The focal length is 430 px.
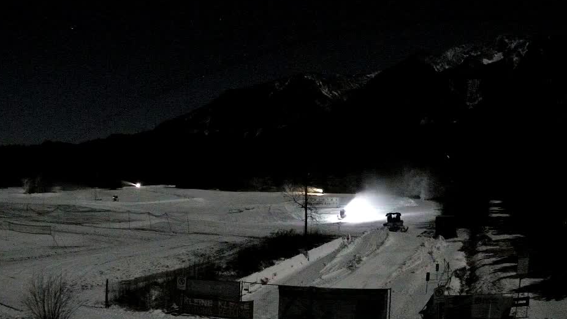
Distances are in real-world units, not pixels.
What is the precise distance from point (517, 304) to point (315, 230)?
3295 cm

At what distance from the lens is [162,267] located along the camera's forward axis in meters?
31.1

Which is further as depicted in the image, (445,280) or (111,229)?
(111,229)

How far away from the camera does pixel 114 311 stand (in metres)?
19.0

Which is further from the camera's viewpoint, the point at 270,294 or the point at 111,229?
the point at 111,229

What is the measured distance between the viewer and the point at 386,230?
45982 mm

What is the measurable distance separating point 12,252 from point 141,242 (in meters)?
11.2

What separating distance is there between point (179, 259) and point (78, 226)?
841 inches

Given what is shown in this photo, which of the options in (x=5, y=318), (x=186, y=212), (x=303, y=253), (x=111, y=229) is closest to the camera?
(x=5, y=318)

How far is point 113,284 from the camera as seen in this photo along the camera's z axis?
24808mm

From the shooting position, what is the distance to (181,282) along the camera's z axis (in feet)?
64.3

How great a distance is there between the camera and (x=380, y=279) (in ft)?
91.5

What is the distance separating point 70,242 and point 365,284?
27.6 m

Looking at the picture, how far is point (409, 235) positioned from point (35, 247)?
35.5m

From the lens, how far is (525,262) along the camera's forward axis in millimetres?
21451

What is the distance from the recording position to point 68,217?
180 ft

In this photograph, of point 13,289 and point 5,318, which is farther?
point 13,289

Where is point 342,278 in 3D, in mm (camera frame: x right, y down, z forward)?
(3821, 7798, 28398)

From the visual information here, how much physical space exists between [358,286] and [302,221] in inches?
1287

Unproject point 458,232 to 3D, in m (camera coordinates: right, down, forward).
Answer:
(18.26, 7.77, 46.96)

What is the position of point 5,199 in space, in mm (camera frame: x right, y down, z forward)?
(-49800, 7273, 73251)

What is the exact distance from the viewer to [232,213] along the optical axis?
6337cm

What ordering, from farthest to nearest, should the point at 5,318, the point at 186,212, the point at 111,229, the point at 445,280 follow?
the point at 186,212
the point at 111,229
the point at 445,280
the point at 5,318
